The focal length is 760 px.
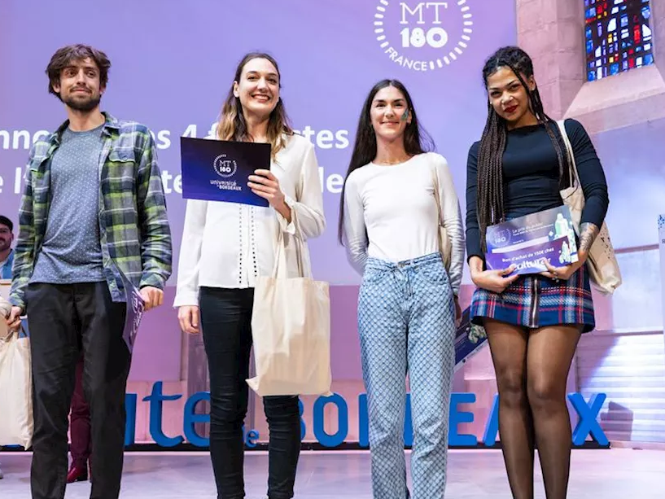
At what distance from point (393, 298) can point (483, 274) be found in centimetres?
29

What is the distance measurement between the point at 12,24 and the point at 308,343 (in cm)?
526

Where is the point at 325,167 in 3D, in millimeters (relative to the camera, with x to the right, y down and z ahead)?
(-59, -648, 6009)

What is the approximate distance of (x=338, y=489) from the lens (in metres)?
3.93

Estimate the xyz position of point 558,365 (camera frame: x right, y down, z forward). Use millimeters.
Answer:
(654, 337, 2208)

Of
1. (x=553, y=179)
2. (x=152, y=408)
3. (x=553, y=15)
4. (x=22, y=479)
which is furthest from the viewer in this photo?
(x=553, y=15)

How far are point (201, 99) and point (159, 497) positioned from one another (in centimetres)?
344

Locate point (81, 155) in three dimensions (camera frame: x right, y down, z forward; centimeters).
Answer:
(-81, -30, 244)

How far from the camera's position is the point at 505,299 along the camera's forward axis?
2306 millimetres

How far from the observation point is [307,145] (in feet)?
8.15

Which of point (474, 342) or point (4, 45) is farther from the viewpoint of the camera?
point (4, 45)

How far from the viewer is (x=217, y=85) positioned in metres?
6.16

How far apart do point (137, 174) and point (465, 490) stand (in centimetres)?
240

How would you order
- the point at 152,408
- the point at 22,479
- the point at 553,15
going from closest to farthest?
the point at 22,479 < the point at 152,408 < the point at 553,15

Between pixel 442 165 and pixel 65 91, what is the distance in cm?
126

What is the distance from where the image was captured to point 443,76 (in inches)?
248

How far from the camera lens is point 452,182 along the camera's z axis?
257 cm

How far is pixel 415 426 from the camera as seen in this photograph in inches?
94.1

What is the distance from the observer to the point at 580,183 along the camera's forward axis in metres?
2.35

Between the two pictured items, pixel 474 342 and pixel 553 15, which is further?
pixel 553 15

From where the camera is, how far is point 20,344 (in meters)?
2.54

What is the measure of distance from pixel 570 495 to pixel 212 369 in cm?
223

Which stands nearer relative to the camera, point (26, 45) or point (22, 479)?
point (22, 479)
